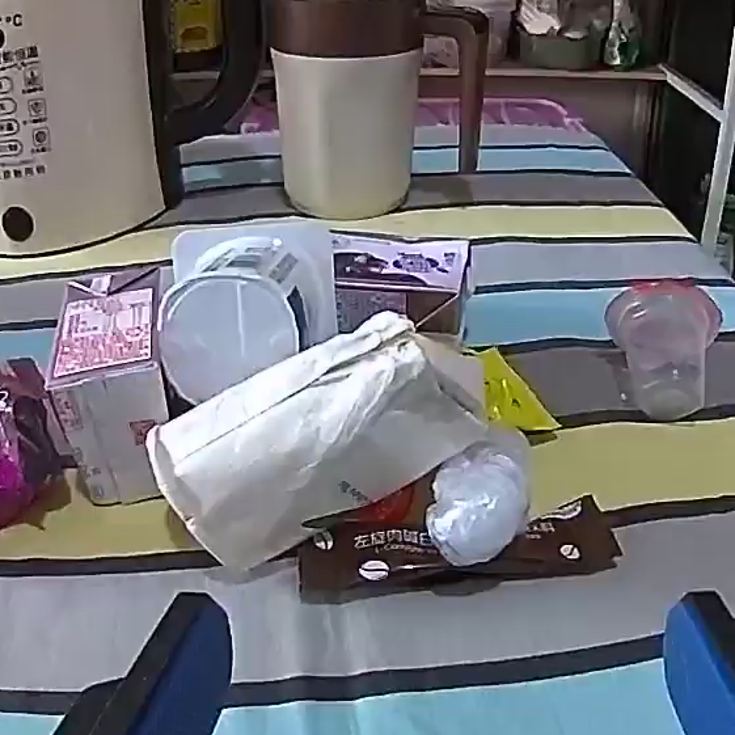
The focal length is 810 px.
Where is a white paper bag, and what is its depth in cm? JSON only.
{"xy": [328, 430], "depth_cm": 21.0}
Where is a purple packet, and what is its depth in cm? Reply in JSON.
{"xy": [0, 448], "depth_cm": 22.8}
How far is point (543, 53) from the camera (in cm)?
126.9
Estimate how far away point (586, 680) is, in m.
0.206
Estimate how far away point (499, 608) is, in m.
0.226
